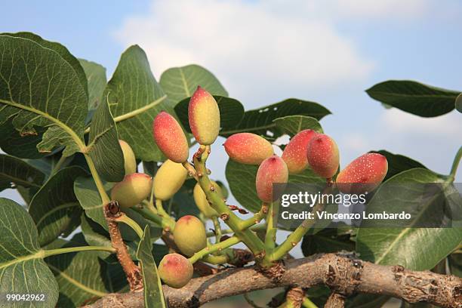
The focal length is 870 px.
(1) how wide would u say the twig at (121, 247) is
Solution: ~0.5 centimetres
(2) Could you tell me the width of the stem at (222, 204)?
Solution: ~0.4 centimetres
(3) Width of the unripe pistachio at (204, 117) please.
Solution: ~1.1 centimetres
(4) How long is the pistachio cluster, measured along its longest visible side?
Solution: ~10.1 centimetres
